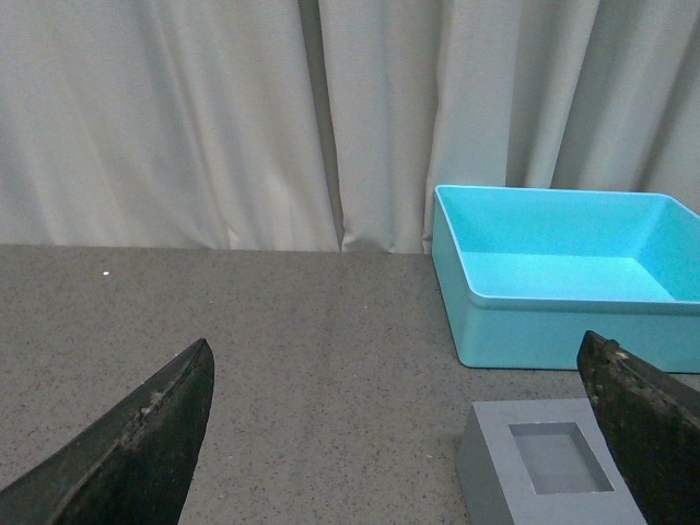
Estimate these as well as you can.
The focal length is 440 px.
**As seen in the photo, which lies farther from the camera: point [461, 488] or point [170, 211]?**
Point [170, 211] is the farther one.

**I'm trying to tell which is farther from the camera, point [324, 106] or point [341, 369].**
Farther: point [324, 106]

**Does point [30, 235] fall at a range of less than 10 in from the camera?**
no

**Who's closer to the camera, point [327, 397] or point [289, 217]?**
That's point [327, 397].

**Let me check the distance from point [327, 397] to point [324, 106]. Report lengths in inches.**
Roughly 13.3 in in a straight line.

